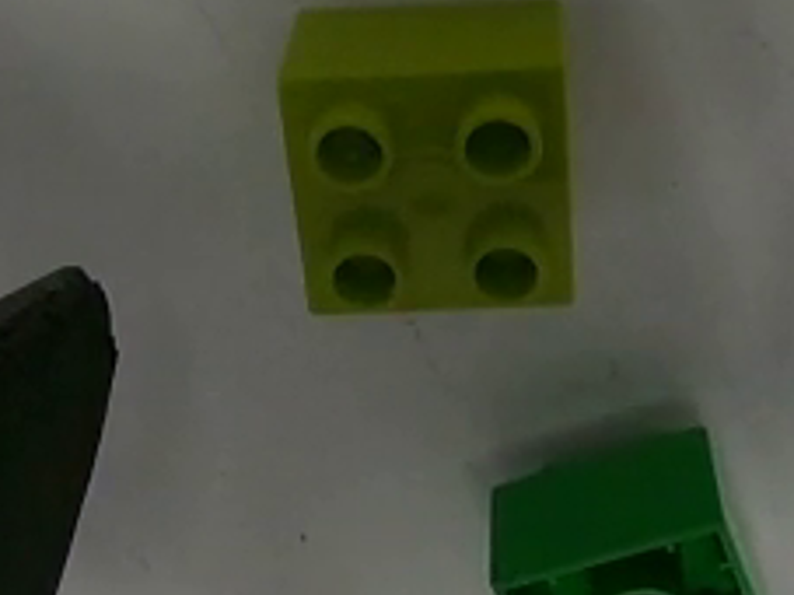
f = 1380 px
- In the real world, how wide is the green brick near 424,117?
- Best guess: 3.1 centimeters.
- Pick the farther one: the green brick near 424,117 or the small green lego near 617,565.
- It would be the small green lego.
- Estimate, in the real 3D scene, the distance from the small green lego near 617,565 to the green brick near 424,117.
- It comes to 7.2 centimeters.
